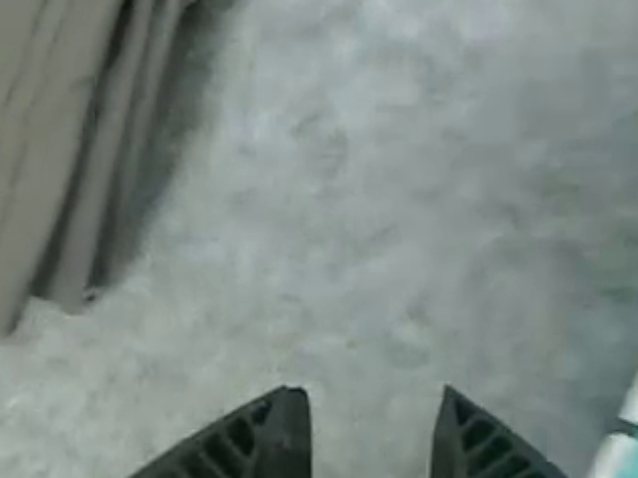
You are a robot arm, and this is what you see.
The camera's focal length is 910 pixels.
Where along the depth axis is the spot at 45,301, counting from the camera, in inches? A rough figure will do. Roughly 9 in.
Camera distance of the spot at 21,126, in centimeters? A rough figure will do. Roughly 24 cm.
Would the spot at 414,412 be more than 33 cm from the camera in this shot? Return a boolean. False
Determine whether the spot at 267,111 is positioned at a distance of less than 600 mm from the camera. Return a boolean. True
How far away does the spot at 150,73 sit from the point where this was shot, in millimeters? Roughly 238 mm.
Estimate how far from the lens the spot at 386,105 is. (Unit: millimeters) Roughly 245 mm.
